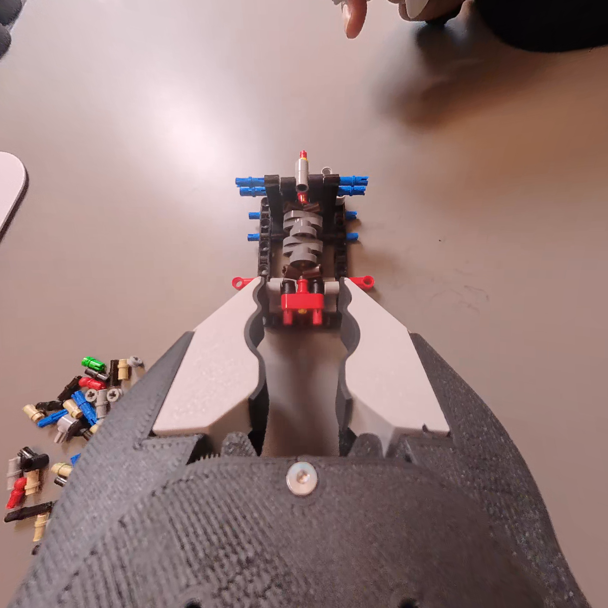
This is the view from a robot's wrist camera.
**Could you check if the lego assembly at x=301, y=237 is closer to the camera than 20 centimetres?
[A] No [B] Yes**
B

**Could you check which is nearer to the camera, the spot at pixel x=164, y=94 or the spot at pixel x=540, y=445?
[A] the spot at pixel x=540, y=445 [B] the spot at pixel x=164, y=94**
A

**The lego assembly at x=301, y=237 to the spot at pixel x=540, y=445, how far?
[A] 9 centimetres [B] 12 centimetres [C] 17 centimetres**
C

